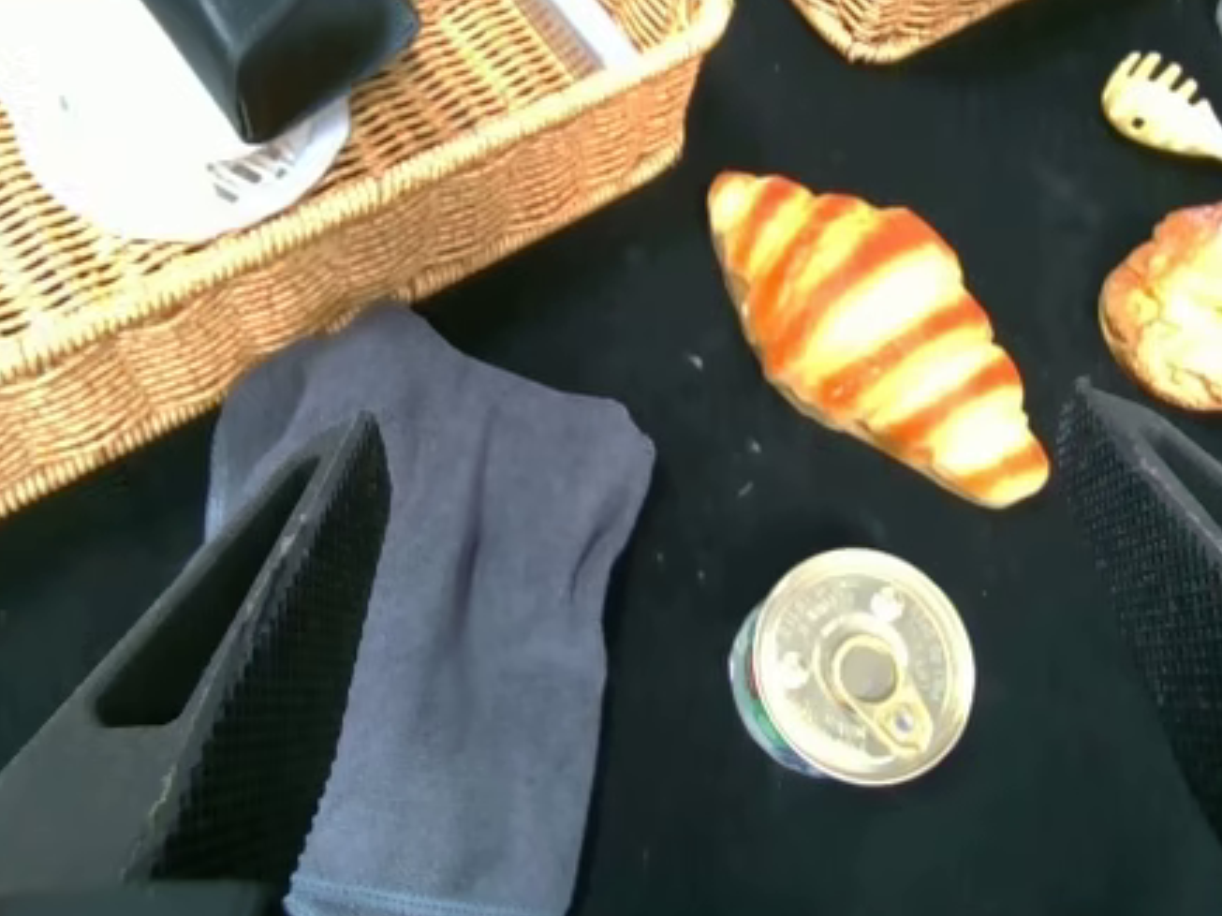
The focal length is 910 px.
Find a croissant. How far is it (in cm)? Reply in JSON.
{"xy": [863, 313], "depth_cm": 29.7}
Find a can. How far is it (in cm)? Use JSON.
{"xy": [849, 658], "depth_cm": 25.9}
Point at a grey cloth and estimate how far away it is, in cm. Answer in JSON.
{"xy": [436, 869], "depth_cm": 24.0}
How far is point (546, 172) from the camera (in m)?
0.30
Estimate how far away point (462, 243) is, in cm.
30.2
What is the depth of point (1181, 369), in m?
0.34
